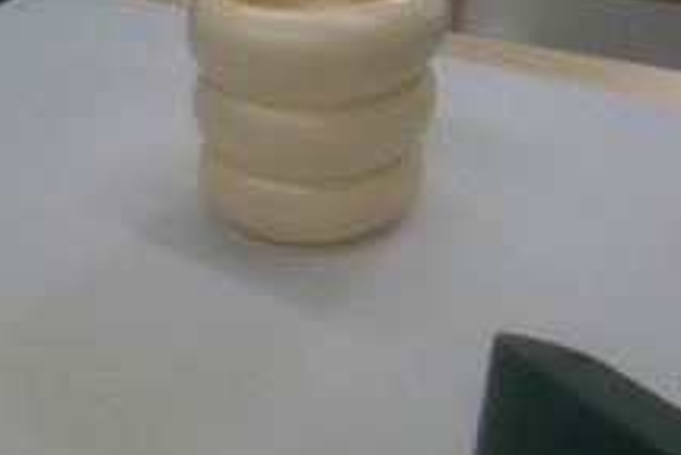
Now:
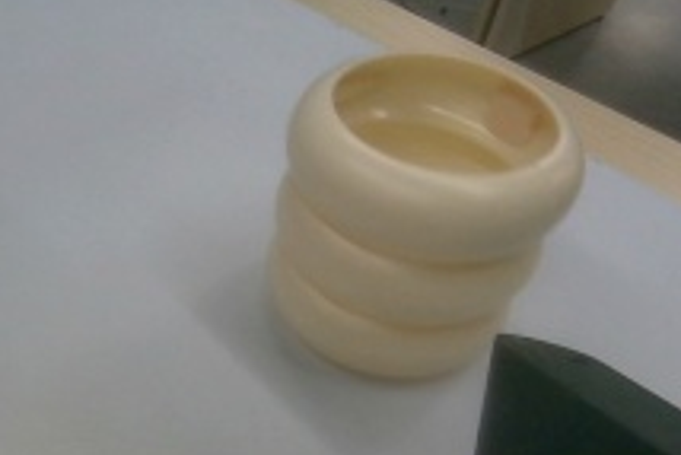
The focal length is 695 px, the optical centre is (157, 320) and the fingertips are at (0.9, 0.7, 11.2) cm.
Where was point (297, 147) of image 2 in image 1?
[200, 42]
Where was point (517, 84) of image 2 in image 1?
out of view
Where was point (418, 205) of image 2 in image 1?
[312, 45]
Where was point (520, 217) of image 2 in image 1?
[403, 39]
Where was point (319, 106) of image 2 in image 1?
out of view
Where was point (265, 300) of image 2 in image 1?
[207, 213]
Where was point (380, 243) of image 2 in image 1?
[291, 96]
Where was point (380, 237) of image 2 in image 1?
[289, 88]
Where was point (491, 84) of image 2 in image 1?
out of view
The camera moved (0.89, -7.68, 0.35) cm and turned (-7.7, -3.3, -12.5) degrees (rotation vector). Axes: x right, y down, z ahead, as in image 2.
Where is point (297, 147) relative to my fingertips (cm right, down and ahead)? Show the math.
Match in image 1: (200, 42)
Lens distortion: small
With the camera's turn undone = (200, 42) rotated by (7.7, 3.3, 12.5) degrees = (319, -53)
Shift in y = -53 - 147 = -200 px
Pixels from centre = -53 - 320 = -373 px
Depth = (focal length · move down - pixels from centre · move ahead) / shift = (695 · (-7.68) - (-373) · 0.35) / (-200) = (-5337.6 - (-130.55)) / (-200) = -5207.05 / (-200) = 26.0 cm
Right of the camera = (x - centre x) · depth / focal length = (297 - 157) · 26.0 / 695 = 5.2 cm
Down from the camera = (y - centre y) · depth / focal length = (147 - 320) · 26.0 / 695 = -6.5 cm
From the fingertips = (right, down, depth) - fingertips = (5.2, -6.5, 26.0) - (0.9, 0.7, 11.2) = (4.3, -7.2, 14.8) cm
Between the fingers? no
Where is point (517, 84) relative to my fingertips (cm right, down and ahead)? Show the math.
Match in image 1: out of view, so can't triangulate
Estimated depth ≈ 26.3 cm
Right of the camera = (x - centre x) · depth / focal length = (517 - 157) · 26.3 / 695 = 13.6 cm
Down from the camera = (y - centre y) · depth / focal length = (84 - 320) · 26.3 / 695 = -8.9 cm
From the fingertips = (right, down, depth) - fingertips = (13.6, -8.9, 26.3) - (0.9, 0.7, 11.2) = (12.7, -9.6, 15.1) cm
Between the fingers? no
